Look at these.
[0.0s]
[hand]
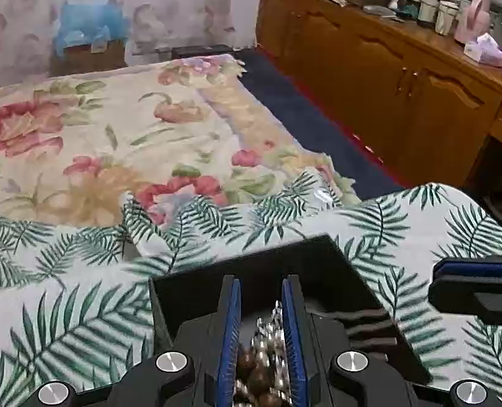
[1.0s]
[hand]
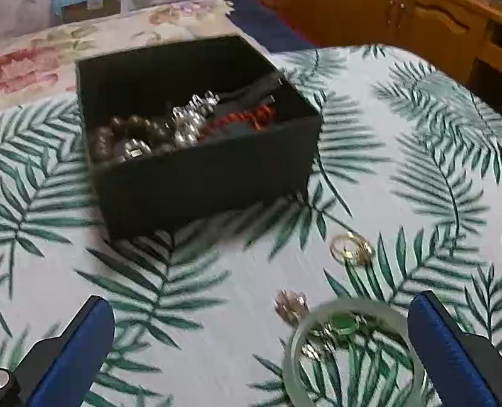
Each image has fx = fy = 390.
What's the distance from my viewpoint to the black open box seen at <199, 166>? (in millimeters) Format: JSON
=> {"result_mm": 193}
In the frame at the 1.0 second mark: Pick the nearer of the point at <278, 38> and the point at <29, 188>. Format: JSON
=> {"result": "point at <29, 188>"}
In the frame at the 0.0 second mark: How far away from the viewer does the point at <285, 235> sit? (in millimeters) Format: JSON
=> {"result_mm": 335}
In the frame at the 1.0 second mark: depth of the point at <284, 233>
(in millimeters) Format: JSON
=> {"result_mm": 222}
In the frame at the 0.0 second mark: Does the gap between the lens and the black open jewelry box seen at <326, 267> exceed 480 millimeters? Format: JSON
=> {"result": false}
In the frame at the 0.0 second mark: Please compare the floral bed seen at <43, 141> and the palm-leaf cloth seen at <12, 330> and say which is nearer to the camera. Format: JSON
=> {"result": "palm-leaf cloth"}
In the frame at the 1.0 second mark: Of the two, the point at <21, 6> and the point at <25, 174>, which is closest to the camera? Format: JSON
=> {"result": "point at <25, 174>"}
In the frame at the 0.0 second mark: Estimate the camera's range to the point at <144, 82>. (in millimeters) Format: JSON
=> {"result_mm": 1180}
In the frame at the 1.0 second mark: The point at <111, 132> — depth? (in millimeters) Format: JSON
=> {"result_mm": 260}
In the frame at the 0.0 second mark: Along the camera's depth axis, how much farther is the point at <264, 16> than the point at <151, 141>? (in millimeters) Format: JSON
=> {"result_mm": 1135}
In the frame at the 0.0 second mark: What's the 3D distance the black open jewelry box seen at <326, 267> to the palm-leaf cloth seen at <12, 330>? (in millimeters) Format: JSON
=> {"result_mm": 231}
